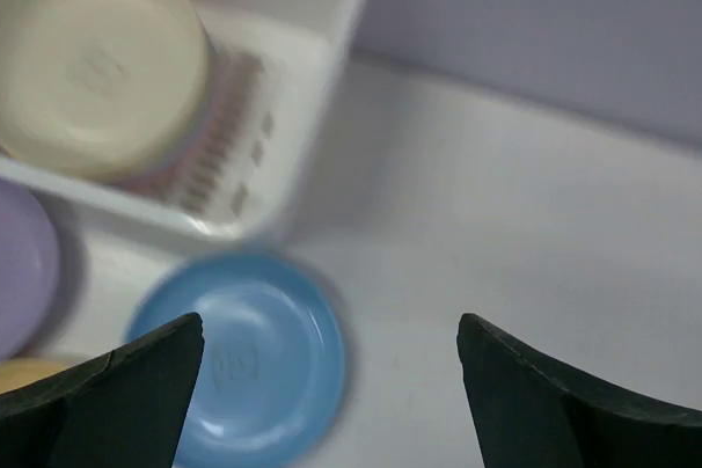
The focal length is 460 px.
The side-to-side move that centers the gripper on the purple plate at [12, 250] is 32.4 cm to the left.
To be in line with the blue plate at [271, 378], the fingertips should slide 6.3 cm to the left.
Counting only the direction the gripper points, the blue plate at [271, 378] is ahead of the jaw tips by 10.9 cm.
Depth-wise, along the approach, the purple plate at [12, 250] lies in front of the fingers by 21.2 cm.
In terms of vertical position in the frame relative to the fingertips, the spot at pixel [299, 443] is further down.
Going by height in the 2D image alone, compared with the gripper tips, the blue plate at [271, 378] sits lower.
